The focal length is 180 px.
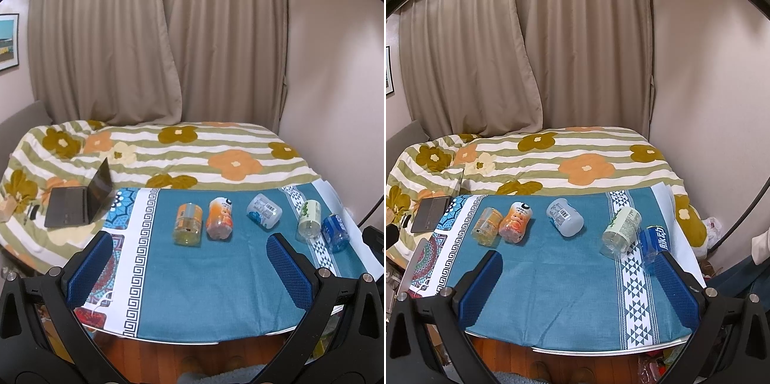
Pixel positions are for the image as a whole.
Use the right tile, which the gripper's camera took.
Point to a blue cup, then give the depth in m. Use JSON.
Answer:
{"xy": [653, 243], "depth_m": 0.325}

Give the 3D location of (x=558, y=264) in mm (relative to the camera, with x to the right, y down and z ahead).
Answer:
(-42, 153, 364)

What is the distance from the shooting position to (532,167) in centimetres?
99.3

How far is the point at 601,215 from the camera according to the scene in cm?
46.6

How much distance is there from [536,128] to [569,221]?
114.7 cm

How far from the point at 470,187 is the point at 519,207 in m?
0.664

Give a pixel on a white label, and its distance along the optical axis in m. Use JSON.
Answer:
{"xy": [565, 215], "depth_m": 0.392}

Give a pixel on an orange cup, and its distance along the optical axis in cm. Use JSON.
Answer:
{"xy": [516, 226], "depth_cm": 38.2}

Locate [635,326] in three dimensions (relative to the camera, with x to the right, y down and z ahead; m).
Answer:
(0.106, 0.242, 0.252)

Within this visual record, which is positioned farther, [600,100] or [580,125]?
[580,125]

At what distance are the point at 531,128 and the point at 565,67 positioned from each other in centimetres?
57.9

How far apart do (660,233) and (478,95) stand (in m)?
1.642

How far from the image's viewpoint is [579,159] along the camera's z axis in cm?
102.4

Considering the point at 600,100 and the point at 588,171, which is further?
the point at 600,100

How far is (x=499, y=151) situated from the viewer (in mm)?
1150

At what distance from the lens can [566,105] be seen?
55.26 inches

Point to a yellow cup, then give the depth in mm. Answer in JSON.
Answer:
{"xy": [487, 226], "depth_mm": 381}

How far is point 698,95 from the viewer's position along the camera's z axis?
0.735 m

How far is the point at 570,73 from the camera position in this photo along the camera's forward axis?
4.053 feet

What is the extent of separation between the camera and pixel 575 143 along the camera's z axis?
1.152 meters

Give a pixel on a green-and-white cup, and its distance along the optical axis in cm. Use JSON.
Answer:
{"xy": [621, 233], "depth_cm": 34.8}

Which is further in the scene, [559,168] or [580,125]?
[580,125]
